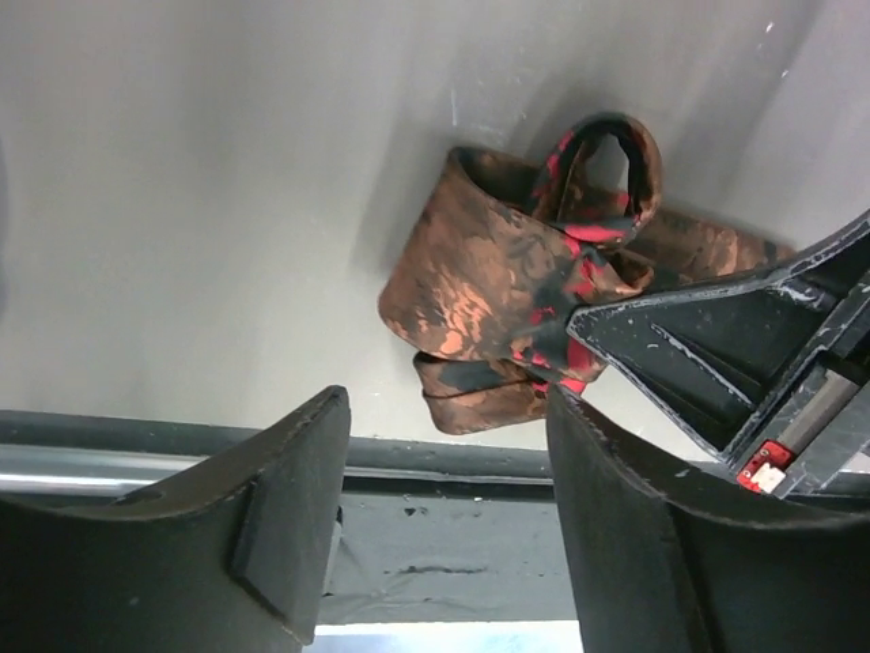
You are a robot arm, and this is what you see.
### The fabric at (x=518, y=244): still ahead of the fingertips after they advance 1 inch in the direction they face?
yes

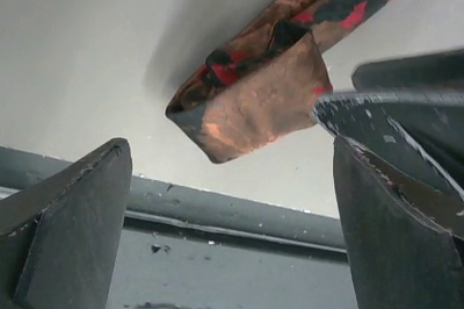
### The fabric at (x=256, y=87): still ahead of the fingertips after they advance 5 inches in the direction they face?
no

